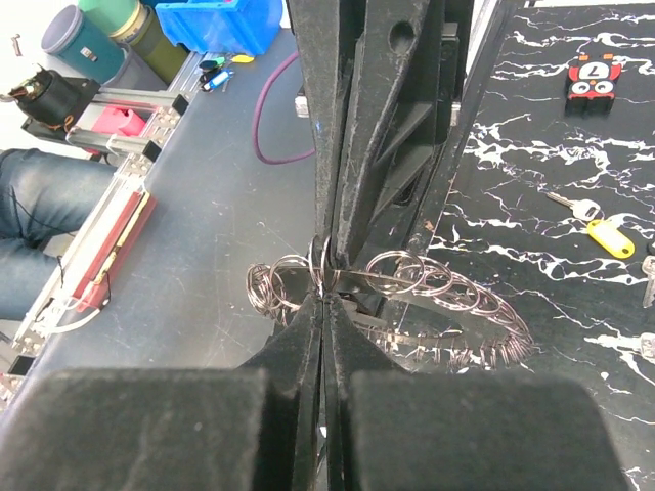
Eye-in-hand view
Of the spot at pixel (317, 138) and the spot at pixel (279, 181), which is a longer way from the camera?
spot at pixel (279, 181)

Depth order question: does the spot at pixel (571, 100) come after the spot at pixel (604, 267) going away from the camera? True or false?
True.

Can you tell how far the spot at pixel (219, 69) is from the camera? In cm, please. Leave out the unit.
77.1

How far is the spot at pixel (524, 136) from where the picture was taken? In cm, please. Leave out the unit.
49.2

Based on this photo, what's the distance between the spot at pixel (524, 136) and the spot at pixel (317, 138)? In cm, please. Leave out the unit.
44.0

Tell me how far into the scene the spot at pixel (600, 41) sits, measured from the camera. In cm, please. Leave out the unit.
50.7

Please determine how far apart the spot at pixel (600, 41) and the spot at pixel (279, 181) are. In cm, please. Leave out the unit.
46.2

